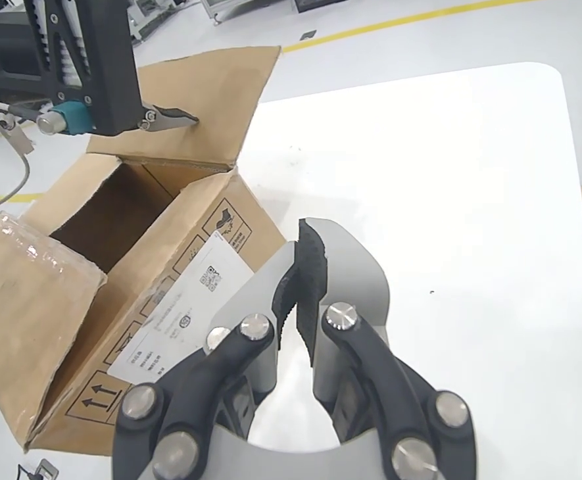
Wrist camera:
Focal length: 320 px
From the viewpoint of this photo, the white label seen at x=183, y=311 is 26.2 cm away.
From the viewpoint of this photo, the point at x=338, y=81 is 179.9 cm away.
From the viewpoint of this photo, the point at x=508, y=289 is 27.5 cm away.
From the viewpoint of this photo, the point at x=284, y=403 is 30.0 cm away.
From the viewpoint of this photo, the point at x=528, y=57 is 131.9 cm away.
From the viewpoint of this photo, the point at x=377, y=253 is 35.4 cm away.
